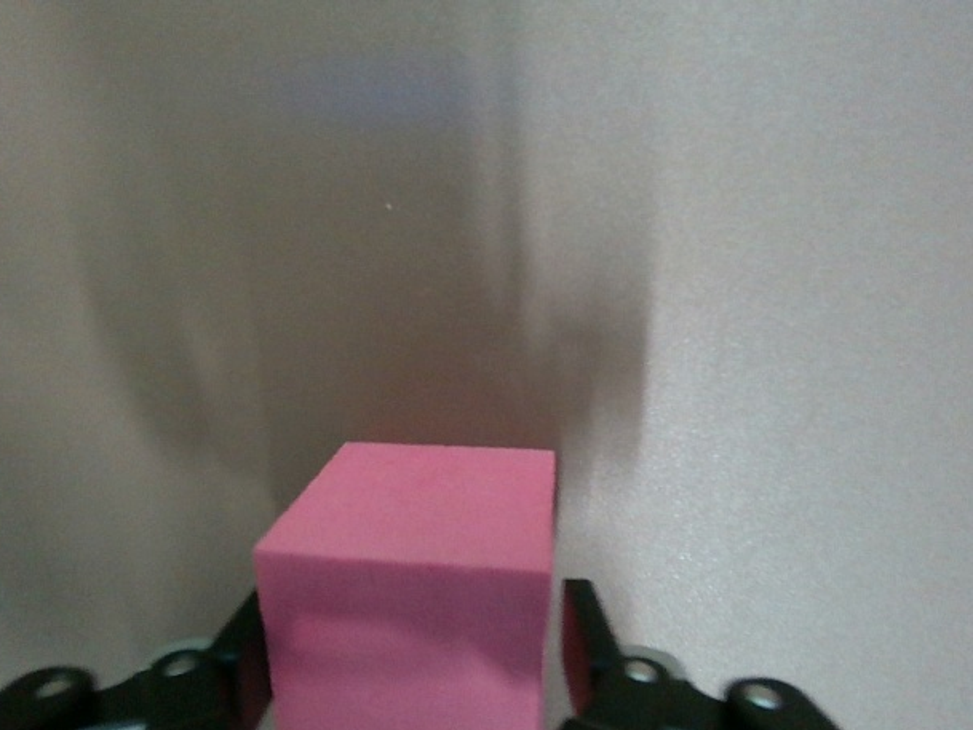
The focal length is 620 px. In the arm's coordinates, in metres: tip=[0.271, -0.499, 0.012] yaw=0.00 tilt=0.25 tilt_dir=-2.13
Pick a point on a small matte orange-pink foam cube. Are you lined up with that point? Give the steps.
Small matte orange-pink foam cube: at (403, 575)
Spot straight below the gripper: (427, 624)
Gap right in the picture ~ 0.004 m
Gap up in the picture ~ 0.039 m
Picture right, in the arm's axes = (cos(yaw), sin(yaw)) = (cos(0.00), sin(0.00)) = (1.000, 0.000)
Picture up, in the arm's axes = (-sin(yaw), cos(yaw)) = (0.000, 1.000)
Move = gap right * picture right + gap up * picture up = 0.004 * (1.000, 0.000) + 0.039 * (0.000, 1.000) = (0.004, 0.039) m
Target = tip + move = (0.271, -0.499) + (0.004, 0.039) = (0.275, -0.460) m
Length of the move = sqrt(0.004**2 + 0.039**2) = 0.039 m
Lined up (within 0.02 m)? 0.039 >= 0.02, so no
